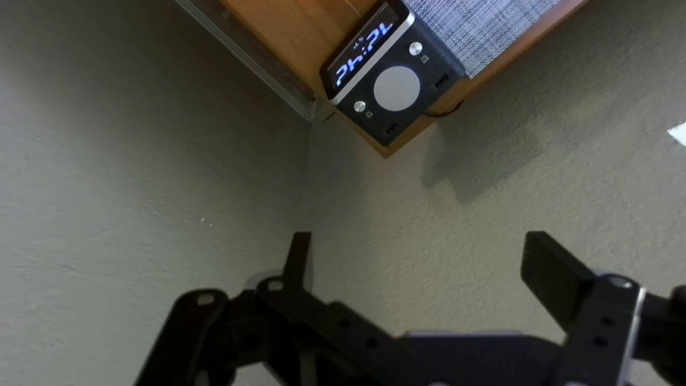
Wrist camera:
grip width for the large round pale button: 39 millimeters
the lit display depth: 343 millimeters
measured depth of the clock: 331 millimeters
